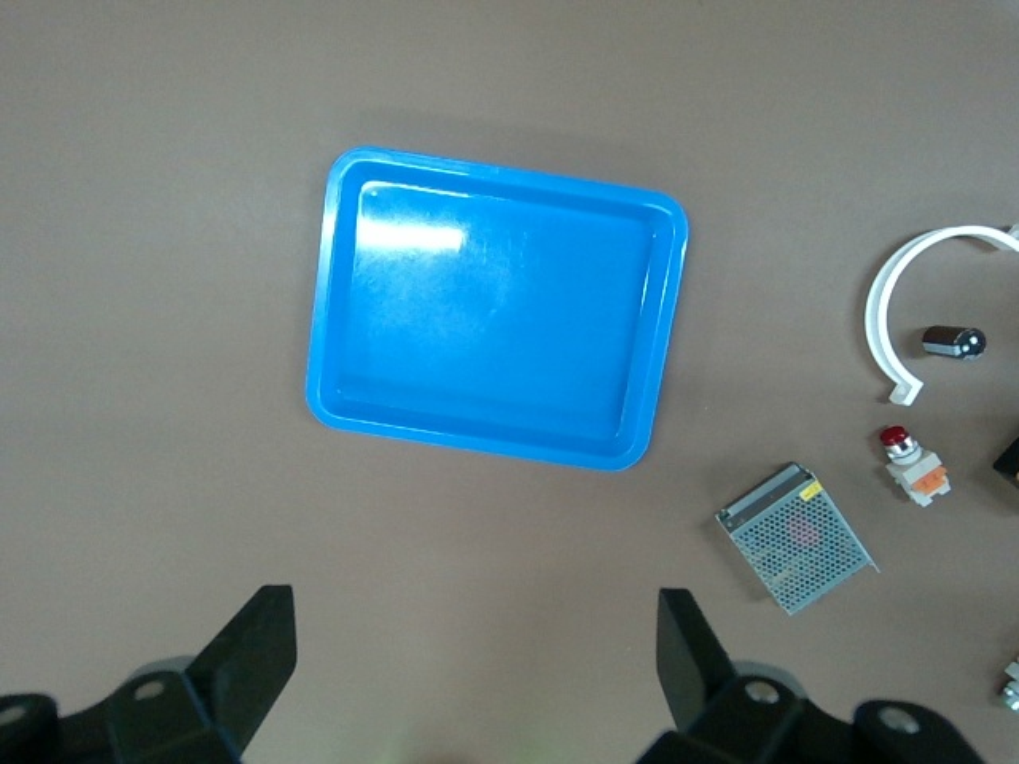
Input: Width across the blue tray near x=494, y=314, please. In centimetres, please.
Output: That'd be about 33.3 cm.
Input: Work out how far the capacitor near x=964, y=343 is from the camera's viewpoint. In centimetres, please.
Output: Its depth is about 55.9 cm.
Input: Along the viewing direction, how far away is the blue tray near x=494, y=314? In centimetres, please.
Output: Maybe 60.5 cm.
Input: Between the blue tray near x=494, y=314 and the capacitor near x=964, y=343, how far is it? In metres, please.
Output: Close to 0.434 m.
